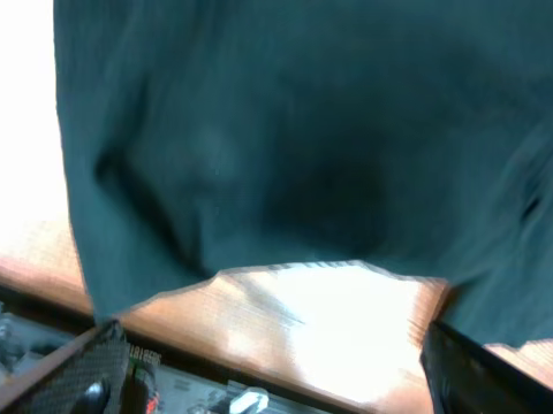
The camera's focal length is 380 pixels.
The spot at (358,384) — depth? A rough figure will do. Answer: 0.40 m.
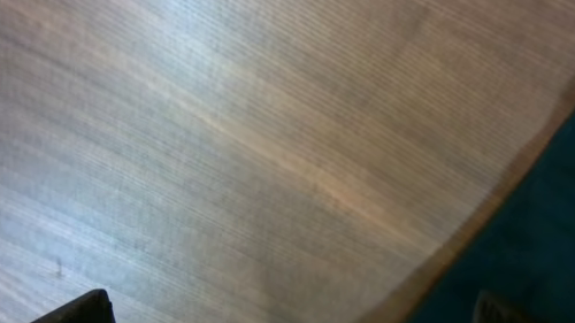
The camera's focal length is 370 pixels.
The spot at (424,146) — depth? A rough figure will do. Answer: 0.18 m.
